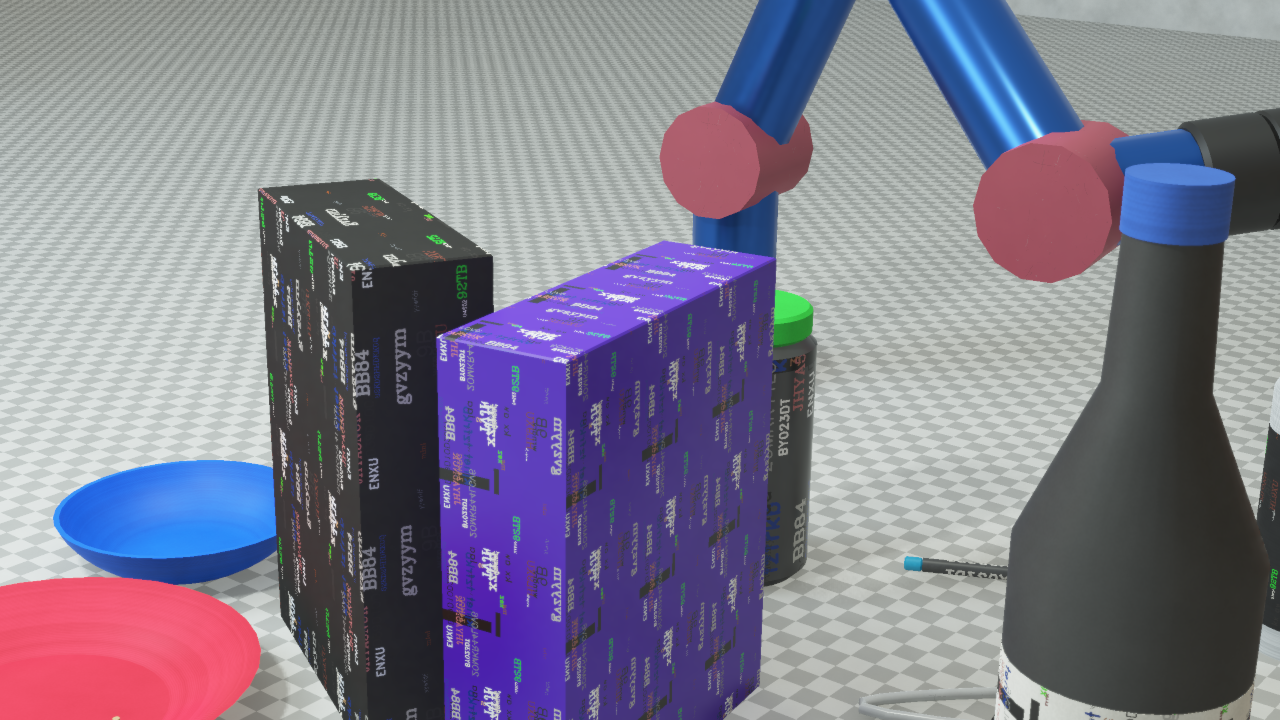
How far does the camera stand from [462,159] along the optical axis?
1.97 metres

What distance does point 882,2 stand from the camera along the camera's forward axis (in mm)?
3427

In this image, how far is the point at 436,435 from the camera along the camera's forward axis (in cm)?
72.9

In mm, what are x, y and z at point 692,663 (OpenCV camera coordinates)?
(23, 131, 763)

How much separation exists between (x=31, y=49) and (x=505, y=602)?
89.57 inches

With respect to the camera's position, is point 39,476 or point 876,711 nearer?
point 876,711

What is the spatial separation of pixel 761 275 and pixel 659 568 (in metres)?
0.13

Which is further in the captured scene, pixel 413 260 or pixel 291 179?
pixel 291 179

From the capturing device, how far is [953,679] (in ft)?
2.76

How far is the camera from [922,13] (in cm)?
104.2

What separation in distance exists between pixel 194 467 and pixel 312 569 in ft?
0.72

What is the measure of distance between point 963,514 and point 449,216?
0.81m

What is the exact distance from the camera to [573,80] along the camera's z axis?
8.174ft

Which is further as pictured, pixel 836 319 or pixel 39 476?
pixel 836 319

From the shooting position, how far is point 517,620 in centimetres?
67.0

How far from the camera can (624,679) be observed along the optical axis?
0.71 m

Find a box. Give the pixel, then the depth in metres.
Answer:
(609, 492), 0.671 metres

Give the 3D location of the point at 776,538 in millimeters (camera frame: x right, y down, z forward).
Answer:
(71, 93, 923)
